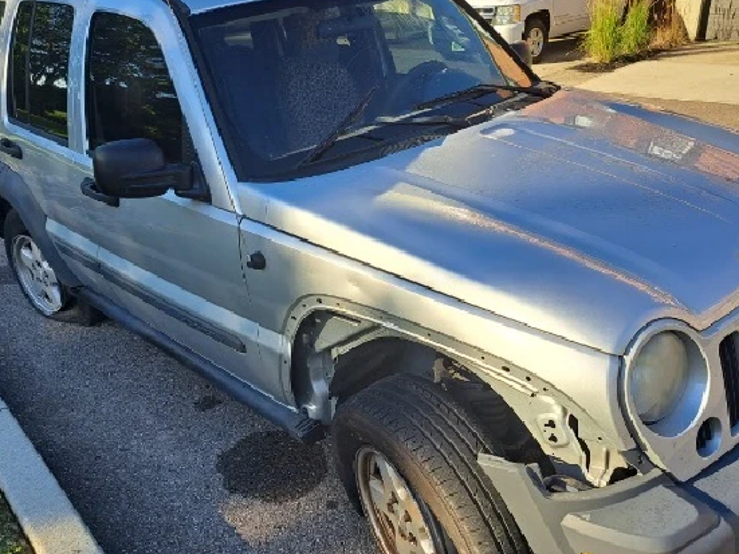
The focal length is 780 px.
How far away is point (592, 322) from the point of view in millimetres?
1917

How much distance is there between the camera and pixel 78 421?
12.5ft

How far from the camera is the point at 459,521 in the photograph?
7.13ft

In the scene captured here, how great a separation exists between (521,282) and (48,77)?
2.81 m

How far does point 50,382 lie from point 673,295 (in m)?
3.33

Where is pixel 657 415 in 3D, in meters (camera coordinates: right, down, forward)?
(0.73, 0.35, 1.99)

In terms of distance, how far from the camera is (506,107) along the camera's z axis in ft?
10.7

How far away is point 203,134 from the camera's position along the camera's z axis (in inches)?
111

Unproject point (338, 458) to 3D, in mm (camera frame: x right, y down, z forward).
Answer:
(-106, 620, 2681)

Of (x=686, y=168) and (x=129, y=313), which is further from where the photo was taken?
(x=129, y=313)

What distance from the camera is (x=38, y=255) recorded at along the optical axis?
4629 mm

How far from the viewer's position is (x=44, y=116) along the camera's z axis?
3861 mm

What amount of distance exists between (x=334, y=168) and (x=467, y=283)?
2.79 ft

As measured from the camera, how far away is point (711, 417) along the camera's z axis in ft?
6.63

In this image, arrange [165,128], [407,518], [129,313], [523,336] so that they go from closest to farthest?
[523,336], [407,518], [165,128], [129,313]

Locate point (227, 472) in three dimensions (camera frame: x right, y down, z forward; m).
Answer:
(-0.61, 0.84, 3.37)

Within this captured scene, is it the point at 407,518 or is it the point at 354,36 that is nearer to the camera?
the point at 407,518

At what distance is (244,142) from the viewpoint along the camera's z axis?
2800 millimetres

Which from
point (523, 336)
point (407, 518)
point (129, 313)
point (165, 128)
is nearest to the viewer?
point (523, 336)

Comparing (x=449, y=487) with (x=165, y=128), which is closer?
(x=449, y=487)

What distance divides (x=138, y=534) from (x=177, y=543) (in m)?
0.17

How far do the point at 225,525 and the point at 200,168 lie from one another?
1.39 m

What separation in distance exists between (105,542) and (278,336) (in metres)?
1.08
